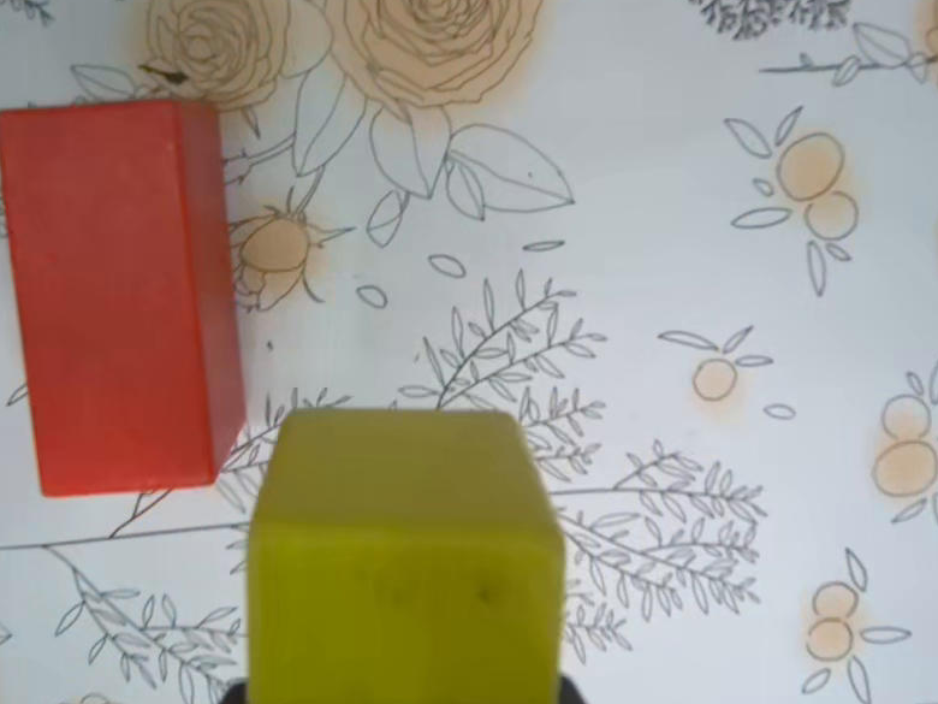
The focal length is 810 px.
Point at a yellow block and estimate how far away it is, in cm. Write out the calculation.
Pixel: (402, 545)
Edge pixels: (247, 696), (557, 699)
Size in the image = √((557 − 247)² + (699 − 696)²) = 310 px
Real size ≈ 2.8 cm
Distance from the camera = focal length × real size / size in the image = 810 × 2.8 / 310 = 7.3 cm
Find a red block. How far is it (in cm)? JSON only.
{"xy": [113, 175], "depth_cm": 12.6}
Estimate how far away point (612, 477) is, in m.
0.164
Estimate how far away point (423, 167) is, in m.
0.155
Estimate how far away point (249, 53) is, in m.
0.152
